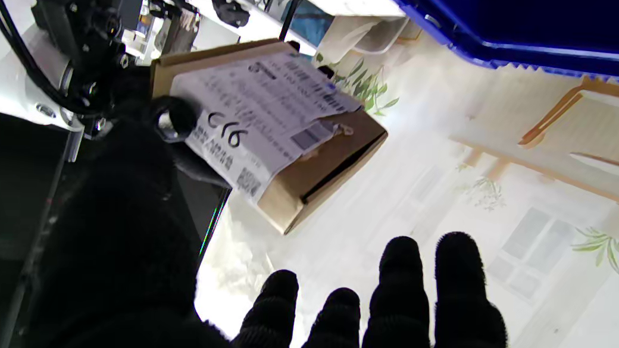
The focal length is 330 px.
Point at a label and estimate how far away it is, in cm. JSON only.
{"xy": [265, 94], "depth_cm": 19.1}
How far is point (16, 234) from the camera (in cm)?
284.5
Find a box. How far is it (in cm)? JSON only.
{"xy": [302, 185], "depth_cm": 16.0}
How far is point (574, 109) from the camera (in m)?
0.621
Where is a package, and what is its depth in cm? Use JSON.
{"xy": [286, 136], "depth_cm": 17.6}
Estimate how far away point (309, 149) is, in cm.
17.7
